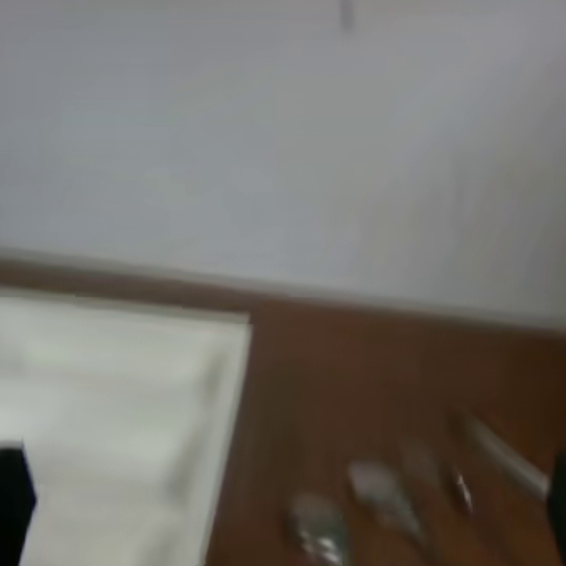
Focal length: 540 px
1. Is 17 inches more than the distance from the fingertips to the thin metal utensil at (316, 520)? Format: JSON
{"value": true}
